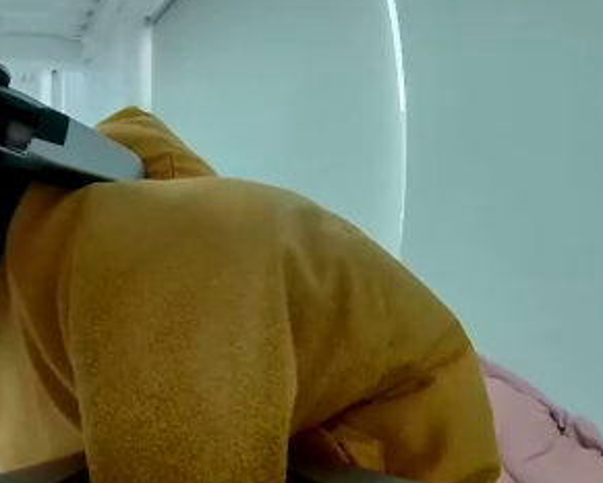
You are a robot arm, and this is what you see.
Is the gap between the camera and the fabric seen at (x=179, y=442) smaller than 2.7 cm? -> No.
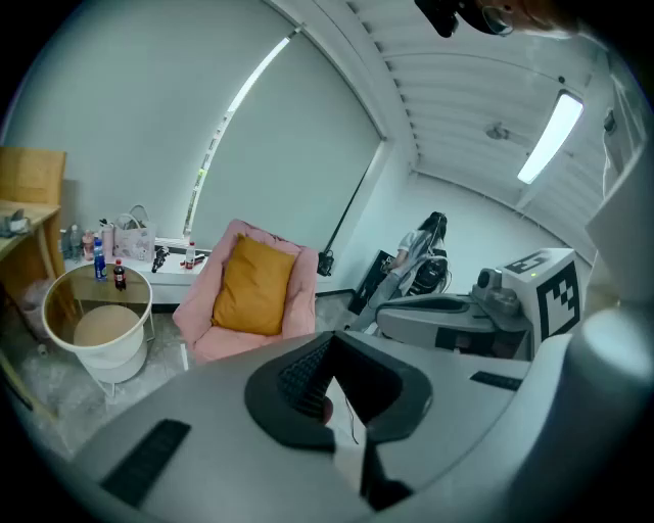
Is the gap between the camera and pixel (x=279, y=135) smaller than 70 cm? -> No.
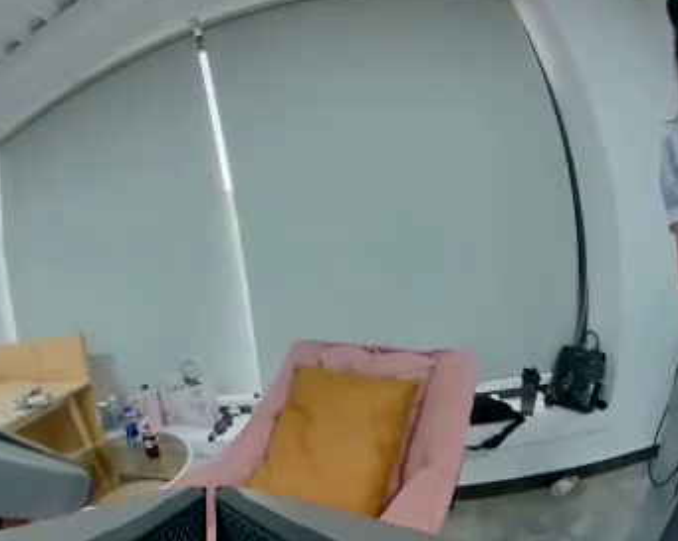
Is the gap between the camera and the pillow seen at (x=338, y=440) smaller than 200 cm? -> Yes.
